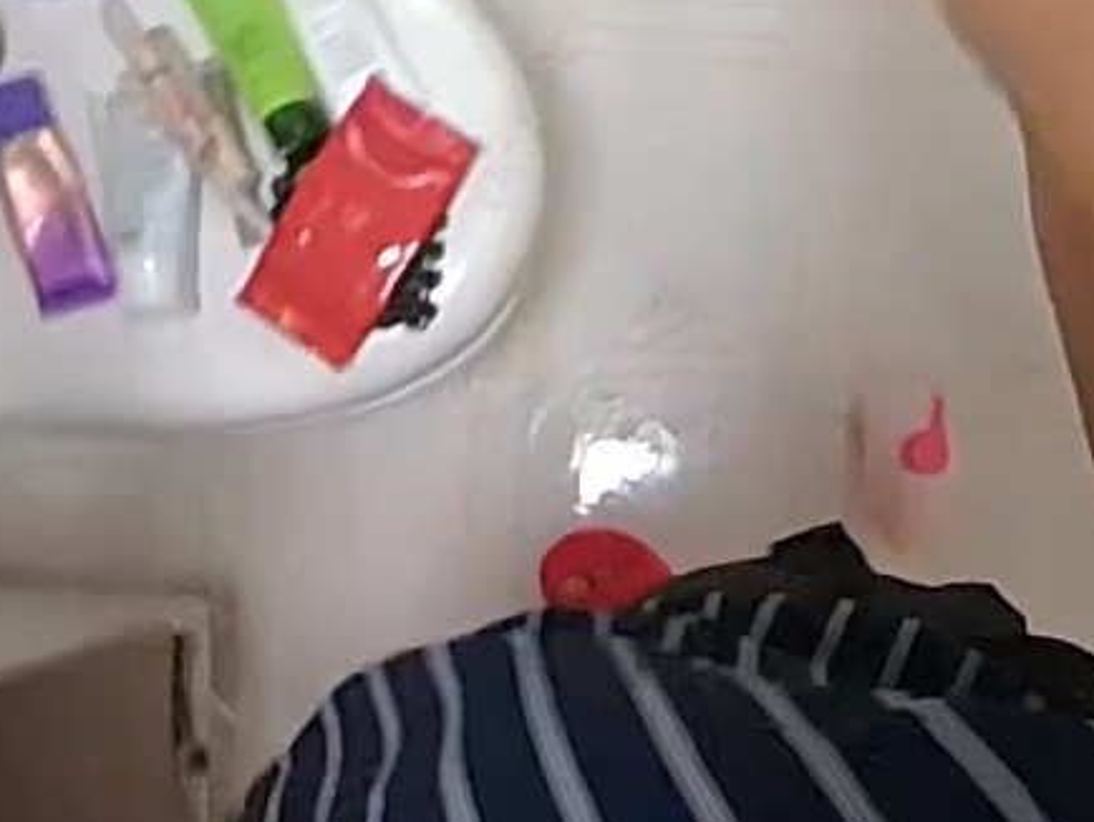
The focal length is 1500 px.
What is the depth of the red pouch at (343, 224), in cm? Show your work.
Edges: (427, 109), (283, 336)
Real size ≈ 15.8 cm
Apparent size = sqrt((427 - 283)^2 + (336 - 109)^2) = 269 px
Distance from the camera = focal length * real size / apparent size = 1500 * 15.8 / 269 = 88.1 cm
